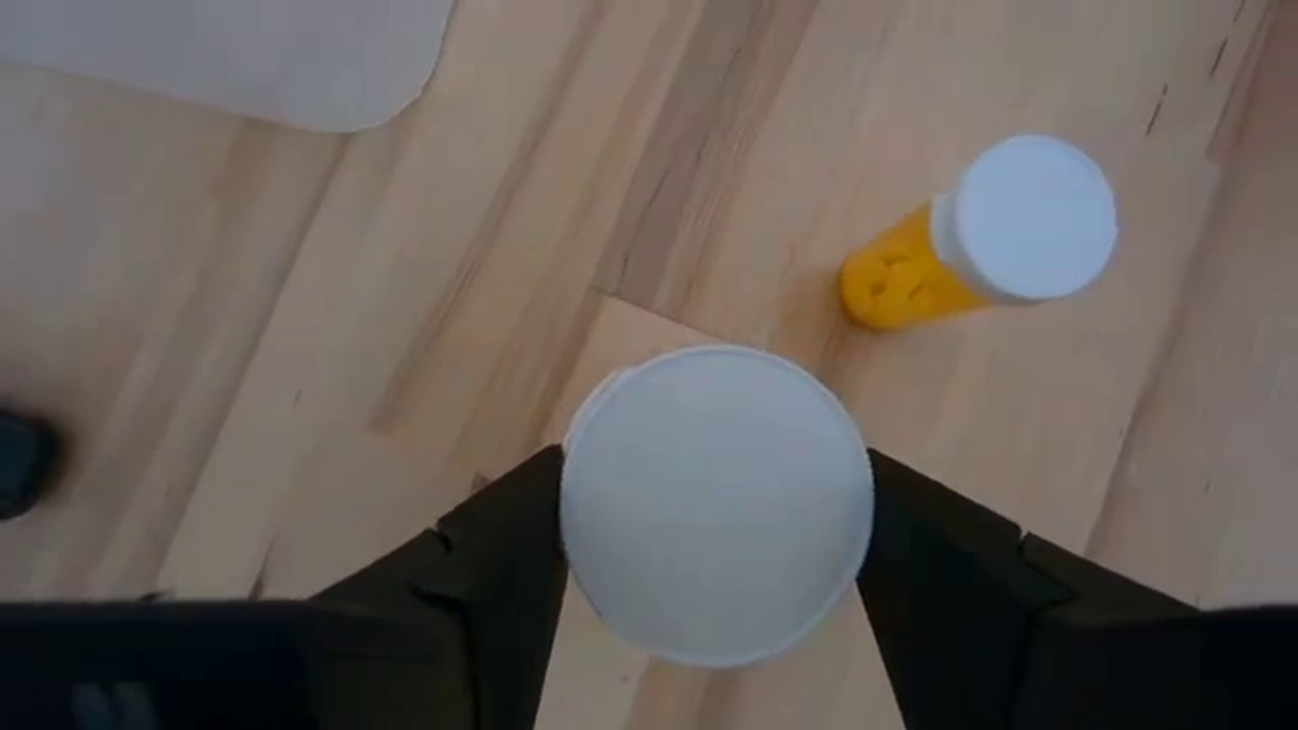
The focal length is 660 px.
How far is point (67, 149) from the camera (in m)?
0.157
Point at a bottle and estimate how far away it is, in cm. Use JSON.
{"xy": [1006, 242], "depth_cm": 10.6}
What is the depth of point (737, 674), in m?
0.161
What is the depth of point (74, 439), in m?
0.153
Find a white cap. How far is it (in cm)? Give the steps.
Position in the image: (718, 483)
Edges: (716, 347), (716, 666)
Size in pixels = 666 - 347 = 319 px
Real size ~ 4.6 cm
Distance = focal length * real size / size in pixels = 660 * 4.6 / 319 = 9.5 cm
